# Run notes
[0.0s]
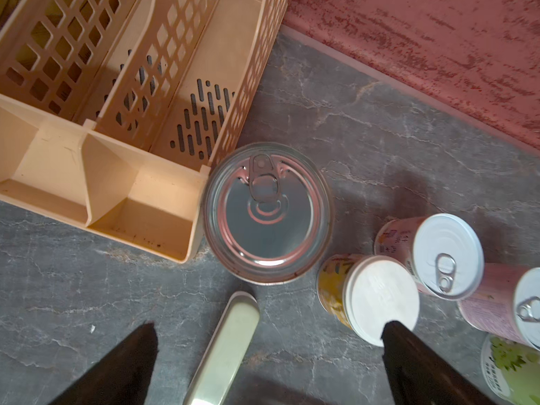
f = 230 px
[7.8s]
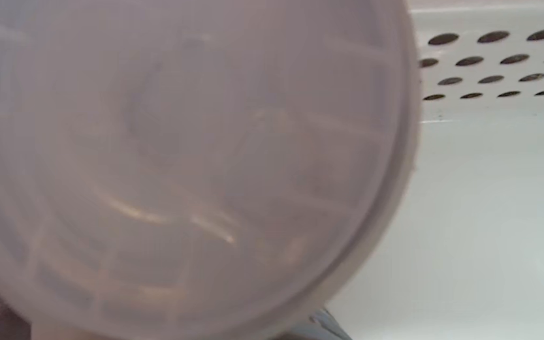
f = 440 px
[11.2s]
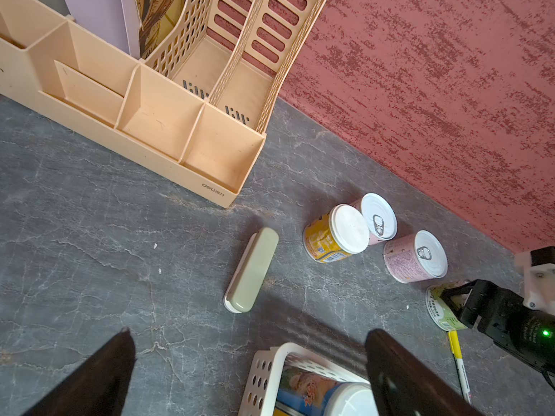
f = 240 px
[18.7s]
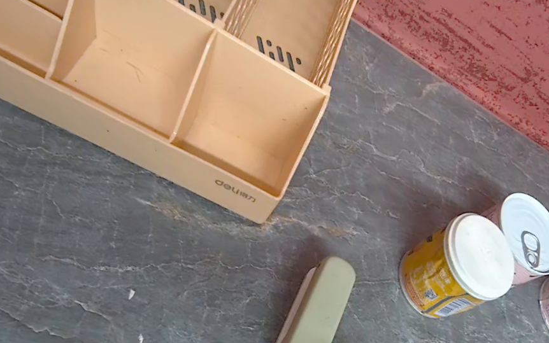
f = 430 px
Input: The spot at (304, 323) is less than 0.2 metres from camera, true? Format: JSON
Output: {"answer": false}
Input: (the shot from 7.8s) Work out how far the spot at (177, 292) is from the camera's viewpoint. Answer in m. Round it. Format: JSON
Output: {"answer_m": 0.05}
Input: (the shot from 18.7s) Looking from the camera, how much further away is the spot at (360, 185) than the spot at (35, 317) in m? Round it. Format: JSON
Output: {"answer_m": 0.13}
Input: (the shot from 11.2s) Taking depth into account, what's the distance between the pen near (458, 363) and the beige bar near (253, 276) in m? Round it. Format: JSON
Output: {"answer_m": 0.41}
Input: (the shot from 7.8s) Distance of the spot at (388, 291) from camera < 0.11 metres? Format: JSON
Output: {"answer": false}
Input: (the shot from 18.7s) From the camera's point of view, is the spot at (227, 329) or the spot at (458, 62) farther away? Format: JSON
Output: {"answer": "spot at (458, 62)"}
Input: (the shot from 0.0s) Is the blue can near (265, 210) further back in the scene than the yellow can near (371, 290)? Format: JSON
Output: {"answer": false}
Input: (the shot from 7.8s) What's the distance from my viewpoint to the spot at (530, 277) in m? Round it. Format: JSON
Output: {"answer_m": 0.20}
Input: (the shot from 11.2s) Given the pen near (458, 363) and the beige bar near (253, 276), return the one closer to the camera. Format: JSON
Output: {"answer": "beige bar"}
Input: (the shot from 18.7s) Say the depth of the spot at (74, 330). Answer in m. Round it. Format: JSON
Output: {"answer_m": 0.27}
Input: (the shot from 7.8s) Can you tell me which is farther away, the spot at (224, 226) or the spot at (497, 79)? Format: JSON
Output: {"answer": "spot at (497, 79)"}
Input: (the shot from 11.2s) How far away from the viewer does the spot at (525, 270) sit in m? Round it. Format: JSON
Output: {"answer_m": 0.39}
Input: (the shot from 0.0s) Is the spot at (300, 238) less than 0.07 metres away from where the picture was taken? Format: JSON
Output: {"answer": false}
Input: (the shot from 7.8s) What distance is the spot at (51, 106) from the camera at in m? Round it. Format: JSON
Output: {"answer_m": 0.06}
